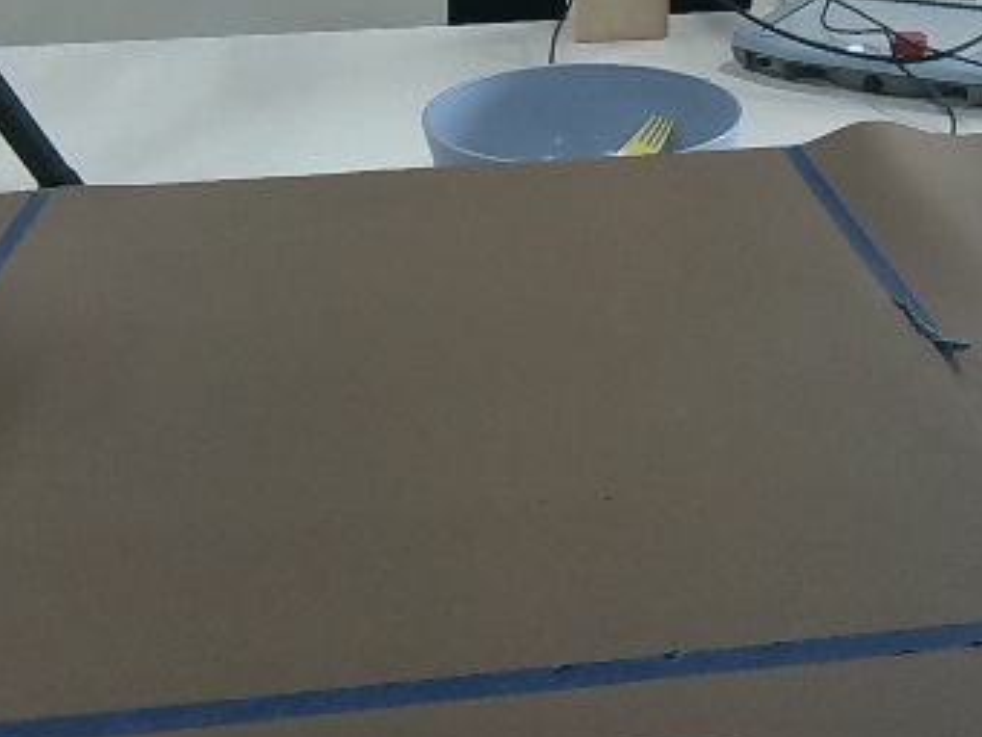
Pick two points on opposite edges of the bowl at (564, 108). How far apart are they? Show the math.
Physical span ≈ 19.5 cm
Edge pixels: (423, 120), (734, 100)
Span in the image = √((734 - 423)² + (120 - 100)²) = 312 px
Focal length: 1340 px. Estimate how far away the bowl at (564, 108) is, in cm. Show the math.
Depth = focal length × physical span / span in the image = 1340 × 19.5 / 312 = 83.8 cm
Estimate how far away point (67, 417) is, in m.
0.49
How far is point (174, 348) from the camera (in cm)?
54.3
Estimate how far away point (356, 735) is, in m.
0.35
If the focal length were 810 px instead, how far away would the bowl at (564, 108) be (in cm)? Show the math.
Depth = focal length × physical span / span in the image = 810 × 19.5 / 312 = 50.6 cm
